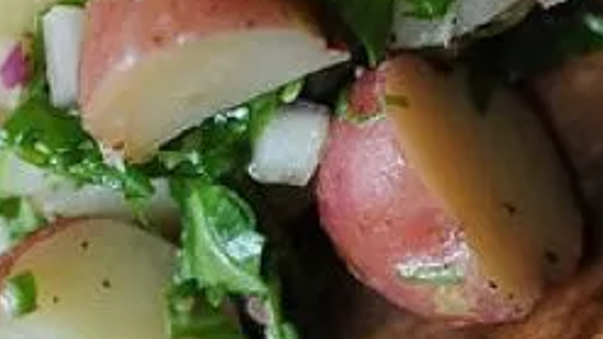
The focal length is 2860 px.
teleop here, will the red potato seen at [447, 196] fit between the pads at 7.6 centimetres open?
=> yes
